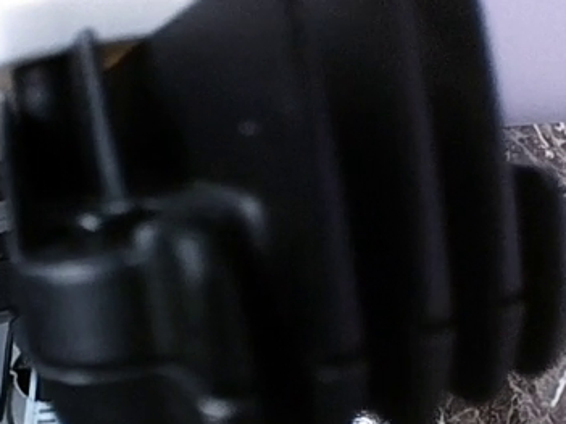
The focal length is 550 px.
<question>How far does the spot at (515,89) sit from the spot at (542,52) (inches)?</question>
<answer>Roughly 2.5 in.</answer>
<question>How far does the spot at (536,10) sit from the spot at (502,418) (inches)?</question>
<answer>Roughly 19.1 in.</answer>
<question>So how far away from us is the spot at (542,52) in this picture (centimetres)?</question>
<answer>About 65.8 cm.</answer>
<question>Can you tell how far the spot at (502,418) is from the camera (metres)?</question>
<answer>The depth is 0.405 m.</answer>
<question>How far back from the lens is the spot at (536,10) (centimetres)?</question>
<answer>61.7 cm or so.</answer>
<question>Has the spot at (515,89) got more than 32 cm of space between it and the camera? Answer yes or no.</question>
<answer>Yes.</answer>
